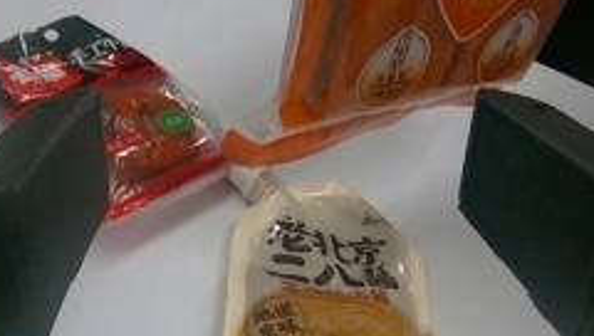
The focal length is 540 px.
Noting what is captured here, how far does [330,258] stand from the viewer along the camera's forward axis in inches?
10.01

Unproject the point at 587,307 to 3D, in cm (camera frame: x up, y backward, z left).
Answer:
(-2.0, -8.0, -4.1)

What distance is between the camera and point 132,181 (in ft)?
0.82

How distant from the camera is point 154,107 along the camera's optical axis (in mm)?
282

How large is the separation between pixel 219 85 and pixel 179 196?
0.384 feet

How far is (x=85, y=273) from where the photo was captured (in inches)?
8.72

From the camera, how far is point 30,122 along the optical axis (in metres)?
0.08

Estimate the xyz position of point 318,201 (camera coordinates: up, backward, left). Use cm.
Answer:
(-1.7, -28.1, -1.0)

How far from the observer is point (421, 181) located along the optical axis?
33.5 centimetres

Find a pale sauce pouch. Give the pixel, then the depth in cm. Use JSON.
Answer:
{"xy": [327, 317], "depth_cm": 21.9}

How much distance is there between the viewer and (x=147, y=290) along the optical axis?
22.4 centimetres

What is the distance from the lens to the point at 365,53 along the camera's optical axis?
0.21 meters

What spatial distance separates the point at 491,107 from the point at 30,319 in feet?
0.27

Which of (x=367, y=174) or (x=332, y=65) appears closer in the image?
(x=332, y=65)

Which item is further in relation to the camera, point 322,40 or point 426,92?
point 426,92

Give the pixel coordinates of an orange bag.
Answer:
(421, 1)

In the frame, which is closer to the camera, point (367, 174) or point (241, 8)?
point (367, 174)

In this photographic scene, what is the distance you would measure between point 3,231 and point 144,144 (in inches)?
7.75

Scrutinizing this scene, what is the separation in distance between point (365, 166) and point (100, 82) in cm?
16.3
